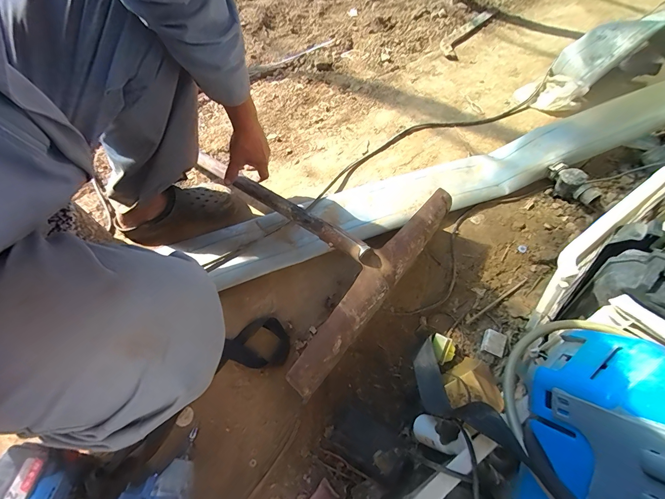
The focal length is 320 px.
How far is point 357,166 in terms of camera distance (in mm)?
851

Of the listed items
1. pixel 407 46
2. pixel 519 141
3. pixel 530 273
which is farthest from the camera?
pixel 407 46

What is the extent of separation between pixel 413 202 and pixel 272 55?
0.96 metres

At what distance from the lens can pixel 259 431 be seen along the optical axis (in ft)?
1.79

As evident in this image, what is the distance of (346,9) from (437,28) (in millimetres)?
513

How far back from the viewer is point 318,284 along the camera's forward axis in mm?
699

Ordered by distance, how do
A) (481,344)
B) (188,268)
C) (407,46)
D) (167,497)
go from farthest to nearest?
(407,46), (481,344), (167,497), (188,268)

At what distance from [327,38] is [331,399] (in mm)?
1394

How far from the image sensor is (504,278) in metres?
0.72

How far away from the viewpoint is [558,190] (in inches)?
31.65

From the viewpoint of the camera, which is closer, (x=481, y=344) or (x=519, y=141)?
(x=481, y=344)

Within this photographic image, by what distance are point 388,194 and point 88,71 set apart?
1.929ft

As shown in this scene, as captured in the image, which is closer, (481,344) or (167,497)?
(167,497)

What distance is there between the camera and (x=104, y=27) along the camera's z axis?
404 mm

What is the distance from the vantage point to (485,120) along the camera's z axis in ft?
3.18

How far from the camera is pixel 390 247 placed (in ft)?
1.94

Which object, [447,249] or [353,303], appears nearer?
[353,303]

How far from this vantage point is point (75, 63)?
1.378ft

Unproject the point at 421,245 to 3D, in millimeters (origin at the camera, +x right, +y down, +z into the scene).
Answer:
(172, -7, 625)

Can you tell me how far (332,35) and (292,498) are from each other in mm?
1541

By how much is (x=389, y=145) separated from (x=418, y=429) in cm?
70.4

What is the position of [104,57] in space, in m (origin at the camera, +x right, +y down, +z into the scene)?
(-0.297, -0.251, 0.420)

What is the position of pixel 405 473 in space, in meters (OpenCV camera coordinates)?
(0.119, 0.363, 0.522)
